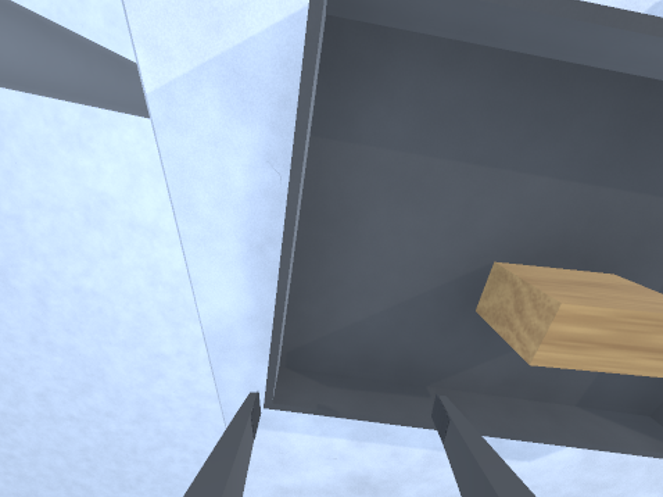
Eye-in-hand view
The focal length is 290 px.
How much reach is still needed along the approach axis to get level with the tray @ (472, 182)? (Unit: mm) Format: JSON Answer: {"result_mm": 51}
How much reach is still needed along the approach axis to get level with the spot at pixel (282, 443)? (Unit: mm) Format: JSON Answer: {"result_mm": 54}
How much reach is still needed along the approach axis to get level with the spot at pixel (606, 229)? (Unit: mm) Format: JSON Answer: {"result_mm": 52}
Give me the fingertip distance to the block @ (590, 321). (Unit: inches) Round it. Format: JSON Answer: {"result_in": 4}
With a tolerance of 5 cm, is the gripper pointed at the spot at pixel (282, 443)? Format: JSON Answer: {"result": false}
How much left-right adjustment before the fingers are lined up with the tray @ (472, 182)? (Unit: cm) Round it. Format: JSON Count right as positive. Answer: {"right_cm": 6}
